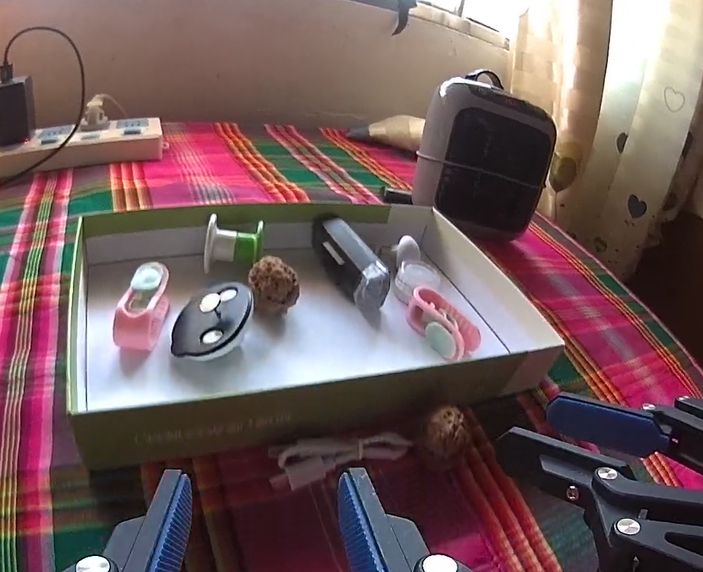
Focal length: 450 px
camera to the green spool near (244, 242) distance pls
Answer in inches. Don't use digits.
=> Ten inches
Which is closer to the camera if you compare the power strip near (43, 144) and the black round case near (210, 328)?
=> The black round case
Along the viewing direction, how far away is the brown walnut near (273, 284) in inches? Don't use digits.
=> Nine inches
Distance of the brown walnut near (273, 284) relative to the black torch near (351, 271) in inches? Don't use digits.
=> Two inches
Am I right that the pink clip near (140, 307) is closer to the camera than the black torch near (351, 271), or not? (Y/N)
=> Y
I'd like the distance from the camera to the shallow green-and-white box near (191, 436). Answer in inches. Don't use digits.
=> Six inches
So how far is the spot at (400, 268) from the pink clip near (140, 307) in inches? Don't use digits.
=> Six inches
